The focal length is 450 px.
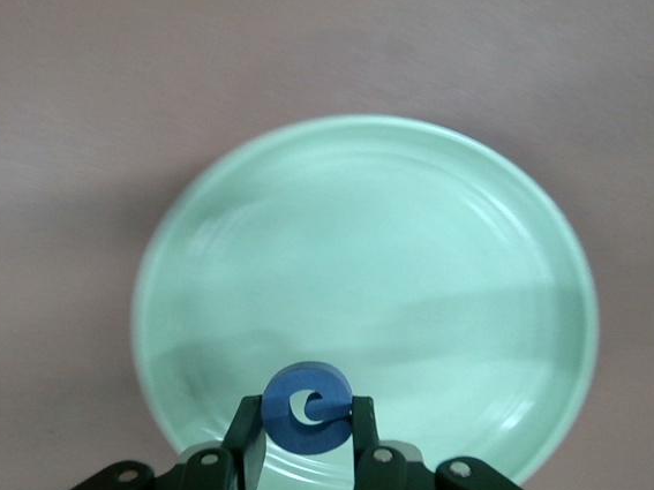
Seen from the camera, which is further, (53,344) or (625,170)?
(53,344)

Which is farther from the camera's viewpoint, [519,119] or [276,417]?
[519,119]

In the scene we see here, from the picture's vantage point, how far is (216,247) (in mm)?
205

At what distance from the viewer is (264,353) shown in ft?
0.714

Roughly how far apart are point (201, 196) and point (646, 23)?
195 mm

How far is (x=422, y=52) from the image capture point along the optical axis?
0.187 meters

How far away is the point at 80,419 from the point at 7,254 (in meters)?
0.093

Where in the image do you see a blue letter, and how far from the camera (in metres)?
(306,407), 0.144 metres

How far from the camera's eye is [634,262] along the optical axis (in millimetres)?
202

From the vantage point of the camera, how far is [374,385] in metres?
0.218

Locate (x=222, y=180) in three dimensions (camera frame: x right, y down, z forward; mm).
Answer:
(-43, -26, 183)

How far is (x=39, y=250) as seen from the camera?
214 mm

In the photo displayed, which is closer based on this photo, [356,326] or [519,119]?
[519,119]

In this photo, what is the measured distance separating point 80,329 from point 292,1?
18.2cm

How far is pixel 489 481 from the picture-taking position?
0.330 feet

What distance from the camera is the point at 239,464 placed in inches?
4.77

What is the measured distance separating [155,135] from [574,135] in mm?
184

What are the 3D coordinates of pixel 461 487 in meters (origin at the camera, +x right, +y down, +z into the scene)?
(0.031, 0.055, 0.099)
